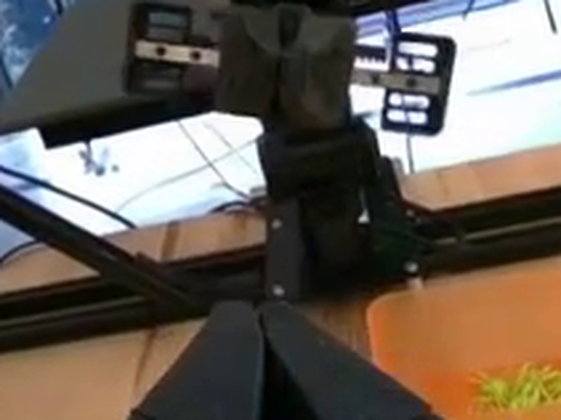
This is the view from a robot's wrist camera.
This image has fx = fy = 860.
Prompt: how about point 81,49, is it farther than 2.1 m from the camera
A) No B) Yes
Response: A

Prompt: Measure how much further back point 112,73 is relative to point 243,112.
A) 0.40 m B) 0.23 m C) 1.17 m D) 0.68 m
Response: D

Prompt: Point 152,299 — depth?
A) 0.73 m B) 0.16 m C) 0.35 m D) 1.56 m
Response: A

